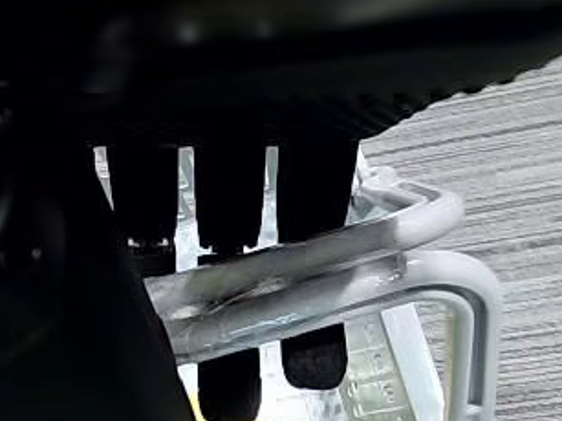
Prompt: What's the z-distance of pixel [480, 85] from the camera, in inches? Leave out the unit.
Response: 2.8

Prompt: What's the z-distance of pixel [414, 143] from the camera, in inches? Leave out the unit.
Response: 37.7

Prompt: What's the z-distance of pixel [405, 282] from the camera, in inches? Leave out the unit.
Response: 4.4

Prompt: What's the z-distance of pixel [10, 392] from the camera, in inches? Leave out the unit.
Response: 2.5

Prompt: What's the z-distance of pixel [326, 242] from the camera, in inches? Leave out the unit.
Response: 4.2

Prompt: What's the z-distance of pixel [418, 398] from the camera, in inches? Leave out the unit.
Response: 9.6

